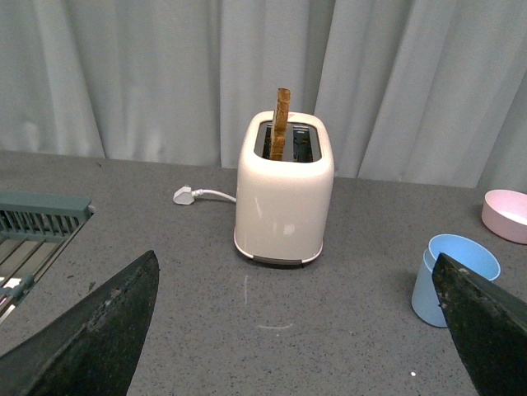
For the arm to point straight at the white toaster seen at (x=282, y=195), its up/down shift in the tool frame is 13.3 centimetres down.
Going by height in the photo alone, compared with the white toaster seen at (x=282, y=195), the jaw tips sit lower.
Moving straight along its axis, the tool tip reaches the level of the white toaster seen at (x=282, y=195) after 28.4 centimetres.
